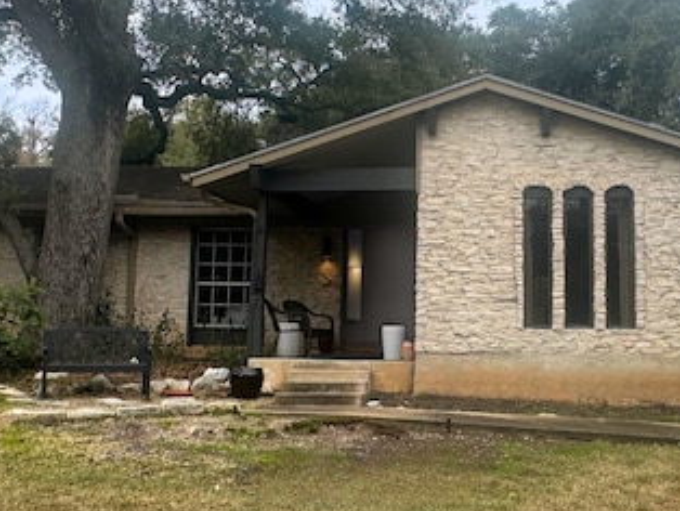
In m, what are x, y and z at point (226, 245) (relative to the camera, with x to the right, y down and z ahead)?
(-2.05, -0.20, 14.26)

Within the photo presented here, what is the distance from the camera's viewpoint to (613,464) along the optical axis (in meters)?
6.29

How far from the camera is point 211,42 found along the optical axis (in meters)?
17.0

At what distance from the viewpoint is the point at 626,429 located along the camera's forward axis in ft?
24.2

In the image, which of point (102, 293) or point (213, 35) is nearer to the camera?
point (102, 293)

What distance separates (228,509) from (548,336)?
218 inches

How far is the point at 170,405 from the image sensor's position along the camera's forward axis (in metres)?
8.89

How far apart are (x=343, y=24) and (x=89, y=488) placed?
13938 millimetres

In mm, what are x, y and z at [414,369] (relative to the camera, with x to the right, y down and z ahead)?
(992, 1464, 9685)

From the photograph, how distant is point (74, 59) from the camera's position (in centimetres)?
1325

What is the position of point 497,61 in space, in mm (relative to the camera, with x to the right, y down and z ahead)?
(5248, -6461, 24186)

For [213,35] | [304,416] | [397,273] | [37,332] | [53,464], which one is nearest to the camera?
[53,464]

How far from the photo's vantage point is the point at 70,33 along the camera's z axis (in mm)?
13638

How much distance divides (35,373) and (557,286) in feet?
25.5

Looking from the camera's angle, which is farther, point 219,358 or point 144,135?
point 144,135

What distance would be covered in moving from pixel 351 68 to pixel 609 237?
920cm

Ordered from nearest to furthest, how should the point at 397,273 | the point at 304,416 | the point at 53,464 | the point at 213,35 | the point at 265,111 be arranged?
the point at 53,464 → the point at 304,416 → the point at 397,273 → the point at 213,35 → the point at 265,111

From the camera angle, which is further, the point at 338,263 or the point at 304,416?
the point at 338,263

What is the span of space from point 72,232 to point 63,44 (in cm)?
336

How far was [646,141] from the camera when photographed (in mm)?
9303

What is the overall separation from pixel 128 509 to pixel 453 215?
5.79 m

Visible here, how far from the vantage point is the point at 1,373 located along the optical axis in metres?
12.0

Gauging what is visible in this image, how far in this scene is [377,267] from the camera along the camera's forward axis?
47.4 feet
